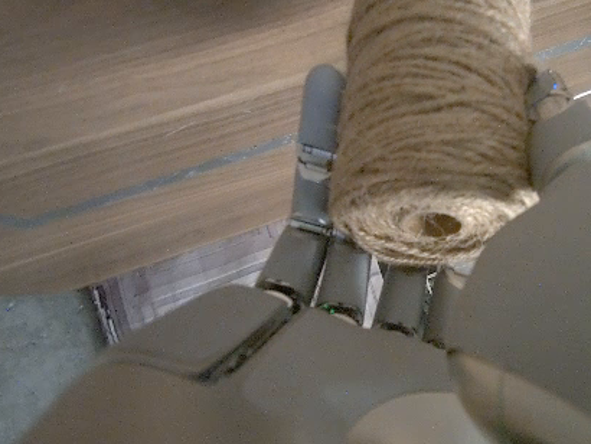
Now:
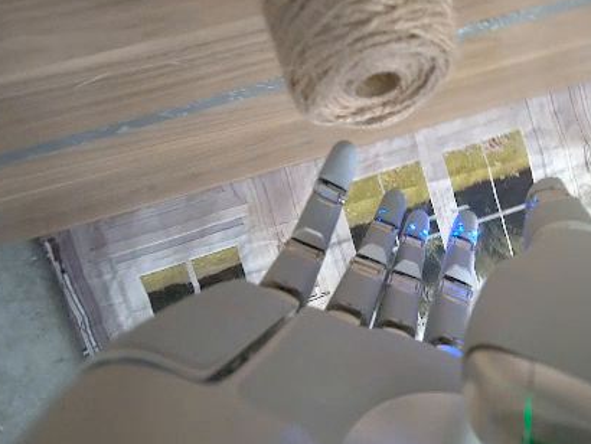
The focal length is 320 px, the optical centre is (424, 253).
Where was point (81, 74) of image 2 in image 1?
[172, 124]
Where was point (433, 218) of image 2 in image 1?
hidden
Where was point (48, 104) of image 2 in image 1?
[138, 152]
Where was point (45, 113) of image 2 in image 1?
[133, 160]
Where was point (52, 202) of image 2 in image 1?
[111, 248]
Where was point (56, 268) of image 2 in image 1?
[102, 315]
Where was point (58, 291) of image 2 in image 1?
[100, 338]
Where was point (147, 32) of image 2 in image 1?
[233, 85]
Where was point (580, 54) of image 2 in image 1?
[587, 88]
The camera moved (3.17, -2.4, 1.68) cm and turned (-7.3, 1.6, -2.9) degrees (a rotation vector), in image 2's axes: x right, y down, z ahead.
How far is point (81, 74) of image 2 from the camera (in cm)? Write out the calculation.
Same point in image 1: (172, 124)
Lens distortion: small, but non-square pixels can throw off triangulation
Depth by eye ~ 21.8 cm
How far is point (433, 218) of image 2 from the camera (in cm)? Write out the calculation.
Same point in image 1: hidden, so can't triangulate
Depth by eye ~ 57.1 cm
